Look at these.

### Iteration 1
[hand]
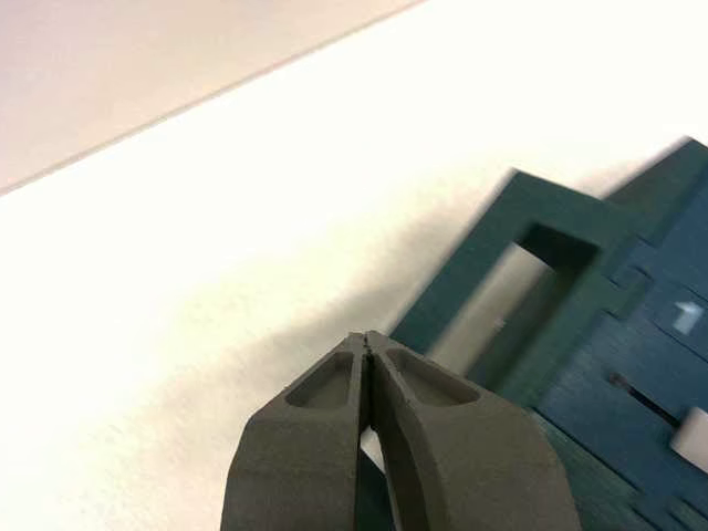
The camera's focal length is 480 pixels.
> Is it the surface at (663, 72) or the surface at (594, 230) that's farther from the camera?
The surface at (663, 72)

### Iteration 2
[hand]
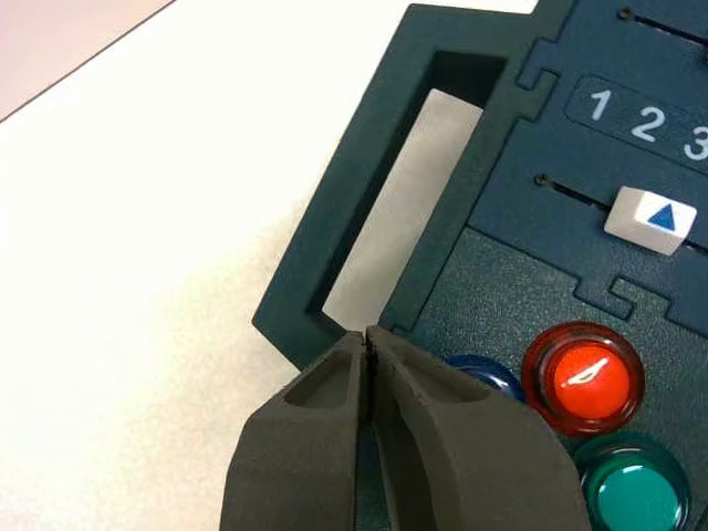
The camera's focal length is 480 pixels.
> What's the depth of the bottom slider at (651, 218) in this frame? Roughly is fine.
5 inches
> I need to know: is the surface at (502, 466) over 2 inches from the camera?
Yep
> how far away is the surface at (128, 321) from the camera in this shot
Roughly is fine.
10 inches
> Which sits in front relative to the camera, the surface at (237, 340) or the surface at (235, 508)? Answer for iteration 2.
The surface at (235, 508)
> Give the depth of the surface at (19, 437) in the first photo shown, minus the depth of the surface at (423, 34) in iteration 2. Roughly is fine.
4 inches

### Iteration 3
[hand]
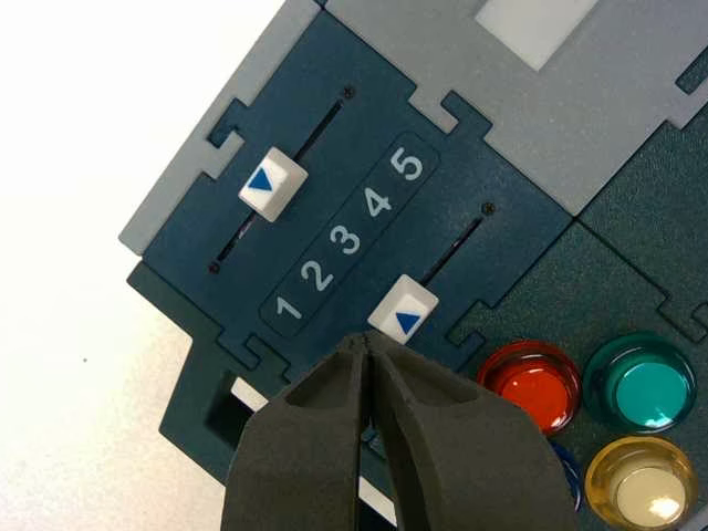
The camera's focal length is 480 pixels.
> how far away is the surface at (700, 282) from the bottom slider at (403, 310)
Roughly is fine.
4 inches
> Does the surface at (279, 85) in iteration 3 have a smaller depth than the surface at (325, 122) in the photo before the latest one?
Yep
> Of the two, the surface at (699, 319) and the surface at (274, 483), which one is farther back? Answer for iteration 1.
The surface at (699, 319)
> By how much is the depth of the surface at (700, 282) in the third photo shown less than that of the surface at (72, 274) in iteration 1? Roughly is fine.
4 inches
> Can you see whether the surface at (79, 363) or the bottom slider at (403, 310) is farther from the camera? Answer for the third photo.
The surface at (79, 363)
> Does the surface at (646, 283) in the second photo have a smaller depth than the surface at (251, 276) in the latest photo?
Yep
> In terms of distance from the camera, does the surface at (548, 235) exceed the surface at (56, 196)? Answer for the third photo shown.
Nope
